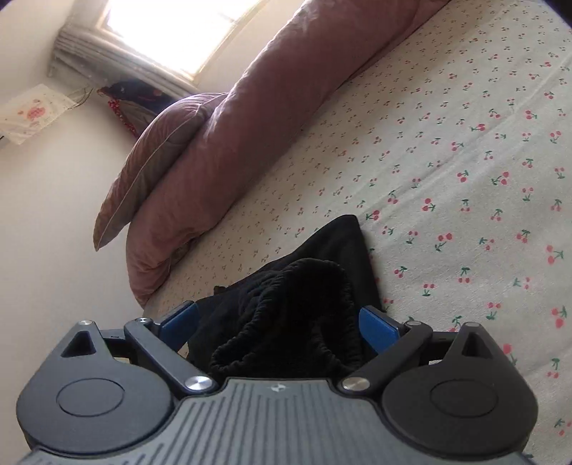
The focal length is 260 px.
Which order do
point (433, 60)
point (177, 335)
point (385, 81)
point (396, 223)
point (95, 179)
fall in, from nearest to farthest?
point (177, 335)
point (396, 223)
point (433, 60)
point (385, 81)
point (95, 179)

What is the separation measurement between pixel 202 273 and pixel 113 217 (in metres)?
0.427

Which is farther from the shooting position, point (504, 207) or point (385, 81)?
point (385, 81)

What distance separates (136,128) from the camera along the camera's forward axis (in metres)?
1.897

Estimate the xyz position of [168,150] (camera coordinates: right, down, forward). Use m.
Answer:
(-0.294, -0.251, 0.625)

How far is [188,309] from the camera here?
4.91 inches

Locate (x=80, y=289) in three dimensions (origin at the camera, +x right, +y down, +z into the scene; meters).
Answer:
(-1.155, 0.253, 1.195)

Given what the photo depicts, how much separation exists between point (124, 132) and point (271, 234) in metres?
2.227

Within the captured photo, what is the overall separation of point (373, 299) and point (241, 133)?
454 mm

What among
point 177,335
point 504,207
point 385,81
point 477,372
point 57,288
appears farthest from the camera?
point 57,288

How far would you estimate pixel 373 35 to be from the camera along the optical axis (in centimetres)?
37.9

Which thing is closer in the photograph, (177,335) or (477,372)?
(477,372)

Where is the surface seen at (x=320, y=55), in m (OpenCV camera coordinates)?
(0.082, -0.380, 0.427)

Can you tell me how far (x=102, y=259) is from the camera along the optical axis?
1.389 meters

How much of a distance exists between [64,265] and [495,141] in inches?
70.69

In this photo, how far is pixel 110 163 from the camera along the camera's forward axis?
1694 millimetres

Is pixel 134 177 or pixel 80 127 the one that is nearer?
pixel 134 177

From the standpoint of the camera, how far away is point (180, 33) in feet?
5.048

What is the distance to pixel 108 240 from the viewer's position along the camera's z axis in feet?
2.834

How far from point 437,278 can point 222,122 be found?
0.533 m

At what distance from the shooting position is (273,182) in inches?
21.83

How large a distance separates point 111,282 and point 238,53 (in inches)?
75.52

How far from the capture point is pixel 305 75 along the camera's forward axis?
45.4 centimetres
